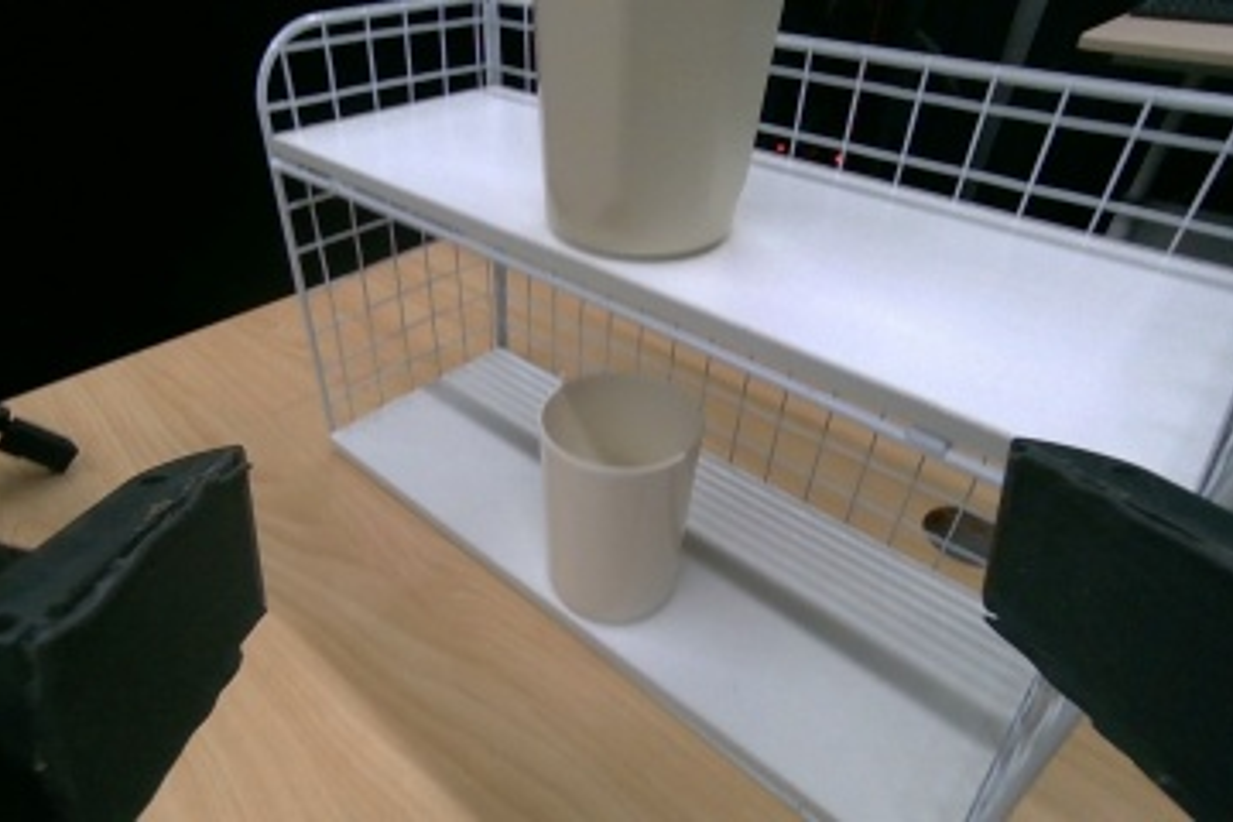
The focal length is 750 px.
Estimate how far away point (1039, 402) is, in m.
0.194
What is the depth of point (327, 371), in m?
0.567
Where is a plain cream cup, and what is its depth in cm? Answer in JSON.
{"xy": [621, 494], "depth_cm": 30.3}
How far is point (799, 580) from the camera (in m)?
0.382
